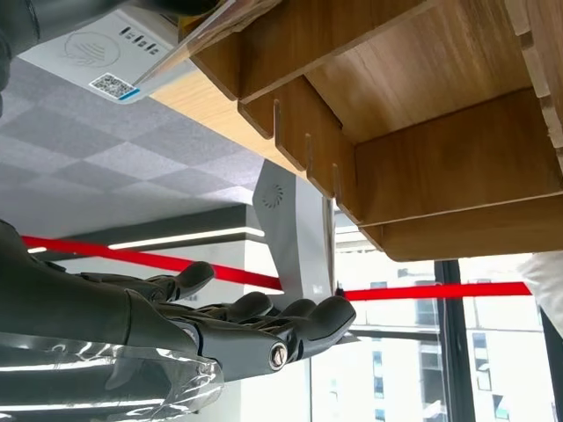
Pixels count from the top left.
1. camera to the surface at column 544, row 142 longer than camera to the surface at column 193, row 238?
No
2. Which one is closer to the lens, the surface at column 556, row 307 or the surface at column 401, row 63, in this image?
The surface at column 401, row 63
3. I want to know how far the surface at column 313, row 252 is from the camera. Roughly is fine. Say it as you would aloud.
One hundred forty-one centimetres
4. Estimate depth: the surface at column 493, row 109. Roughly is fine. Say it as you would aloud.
Nineteen centimetres
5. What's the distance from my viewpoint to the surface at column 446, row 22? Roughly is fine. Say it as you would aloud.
Sixteen centimetres
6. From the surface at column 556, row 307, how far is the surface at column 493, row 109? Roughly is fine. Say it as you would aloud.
Seventy-two centimetres
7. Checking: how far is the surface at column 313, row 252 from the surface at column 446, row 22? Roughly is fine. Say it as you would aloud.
One hundred twenty-seven centimetres
